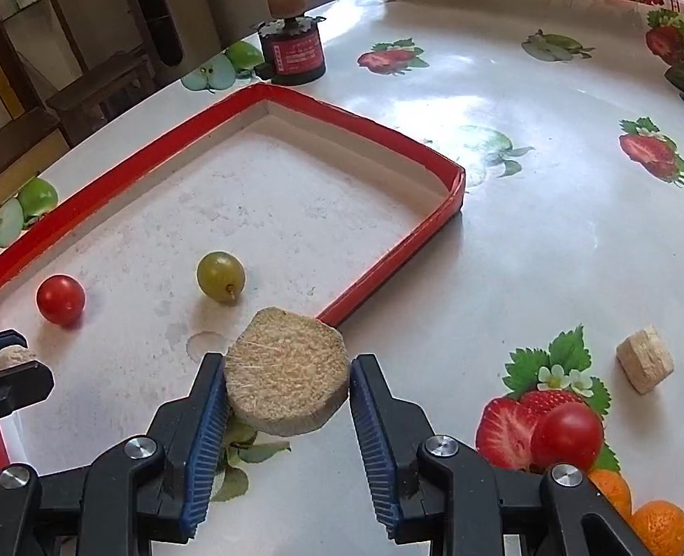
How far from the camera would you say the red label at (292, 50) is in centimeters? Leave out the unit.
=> 35.3
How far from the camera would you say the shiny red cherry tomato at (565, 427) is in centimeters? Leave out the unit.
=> 14.8
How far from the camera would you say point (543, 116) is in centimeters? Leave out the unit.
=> 30.9
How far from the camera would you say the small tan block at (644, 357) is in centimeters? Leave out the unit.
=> 16.1
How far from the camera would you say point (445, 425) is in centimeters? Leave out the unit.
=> 18.0
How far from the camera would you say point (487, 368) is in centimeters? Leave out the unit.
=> 19.4
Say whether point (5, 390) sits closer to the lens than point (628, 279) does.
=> yes
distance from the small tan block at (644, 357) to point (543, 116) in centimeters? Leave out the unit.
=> 22.4
